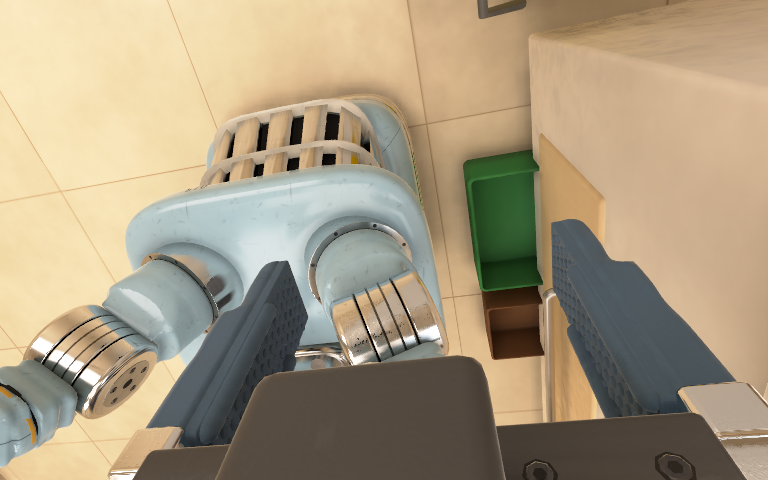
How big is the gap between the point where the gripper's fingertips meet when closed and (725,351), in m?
0.32

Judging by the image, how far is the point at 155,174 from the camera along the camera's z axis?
1.09 m

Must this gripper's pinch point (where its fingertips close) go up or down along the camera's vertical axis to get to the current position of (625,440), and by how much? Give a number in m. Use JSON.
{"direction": "down", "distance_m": 0.017}

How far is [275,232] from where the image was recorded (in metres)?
0.65

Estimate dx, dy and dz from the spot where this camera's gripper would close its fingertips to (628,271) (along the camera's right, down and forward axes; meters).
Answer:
(0.051, -0.004, -0.047)

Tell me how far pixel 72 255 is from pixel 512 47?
52.03 inches

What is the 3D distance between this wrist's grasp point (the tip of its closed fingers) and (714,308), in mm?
310

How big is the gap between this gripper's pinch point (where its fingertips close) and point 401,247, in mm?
442

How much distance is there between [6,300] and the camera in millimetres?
1345

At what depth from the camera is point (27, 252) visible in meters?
1.25

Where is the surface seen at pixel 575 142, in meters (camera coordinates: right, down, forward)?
(0.283, -0.144, 0.620)

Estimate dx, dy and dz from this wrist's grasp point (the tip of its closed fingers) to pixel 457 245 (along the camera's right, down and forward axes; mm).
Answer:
(184, 2, 965)

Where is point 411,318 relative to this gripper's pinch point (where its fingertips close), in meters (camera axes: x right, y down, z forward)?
(0.016, 0.072, 0.292)

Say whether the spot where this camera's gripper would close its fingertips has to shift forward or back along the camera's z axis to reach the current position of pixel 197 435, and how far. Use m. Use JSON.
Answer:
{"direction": "back", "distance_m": 0.064}

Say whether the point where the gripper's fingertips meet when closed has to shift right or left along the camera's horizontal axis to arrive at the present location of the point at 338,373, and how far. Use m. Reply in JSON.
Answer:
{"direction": "left", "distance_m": 0.019}

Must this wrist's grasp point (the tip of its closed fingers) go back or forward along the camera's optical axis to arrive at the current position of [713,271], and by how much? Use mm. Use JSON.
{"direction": "forward", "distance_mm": 172}

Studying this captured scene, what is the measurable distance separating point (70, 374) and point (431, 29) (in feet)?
2.81

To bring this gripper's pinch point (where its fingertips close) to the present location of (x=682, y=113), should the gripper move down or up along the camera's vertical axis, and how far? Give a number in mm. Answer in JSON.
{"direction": "up", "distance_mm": 115}

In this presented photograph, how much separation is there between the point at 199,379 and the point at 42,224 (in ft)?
4.69

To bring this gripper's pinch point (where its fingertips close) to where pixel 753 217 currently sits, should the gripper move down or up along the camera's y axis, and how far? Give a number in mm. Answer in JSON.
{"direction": "up", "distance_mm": 27}
